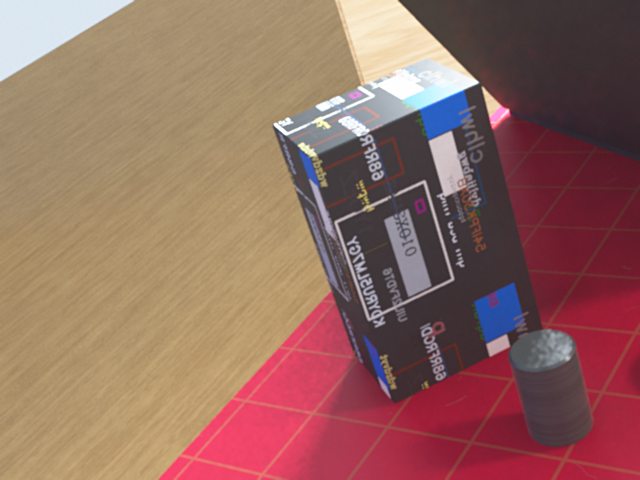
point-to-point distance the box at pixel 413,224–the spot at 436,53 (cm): 139.6
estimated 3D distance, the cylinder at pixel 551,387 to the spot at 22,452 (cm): 193.1
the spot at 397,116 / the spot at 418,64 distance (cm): 7.1
